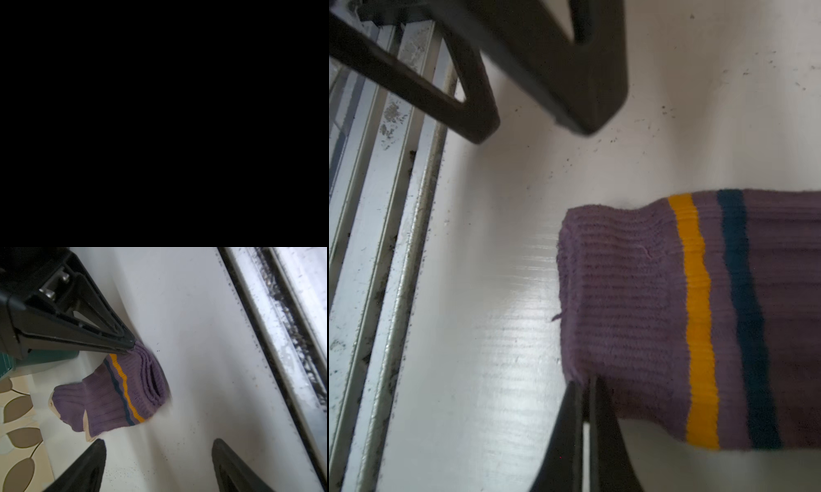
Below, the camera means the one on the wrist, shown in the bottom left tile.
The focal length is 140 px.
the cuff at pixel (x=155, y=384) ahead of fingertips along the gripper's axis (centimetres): 6
